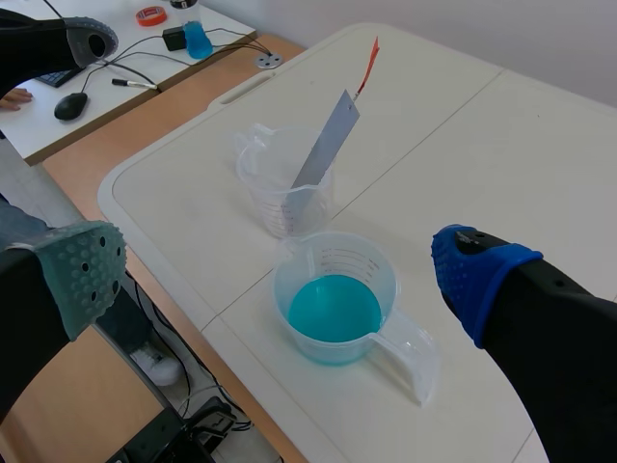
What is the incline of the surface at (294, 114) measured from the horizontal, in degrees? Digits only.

0

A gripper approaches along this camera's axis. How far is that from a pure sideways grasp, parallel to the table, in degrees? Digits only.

55

